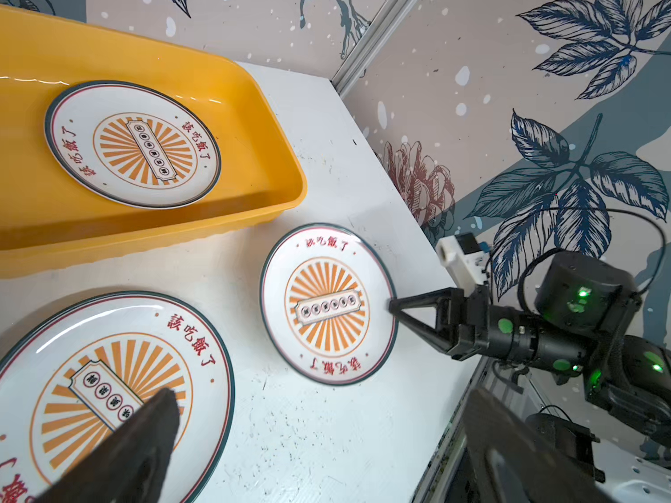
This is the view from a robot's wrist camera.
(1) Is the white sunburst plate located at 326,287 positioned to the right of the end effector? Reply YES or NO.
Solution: YES
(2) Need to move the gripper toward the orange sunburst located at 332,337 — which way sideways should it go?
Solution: right
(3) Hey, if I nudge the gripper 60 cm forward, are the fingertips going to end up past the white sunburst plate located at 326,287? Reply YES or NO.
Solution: YES
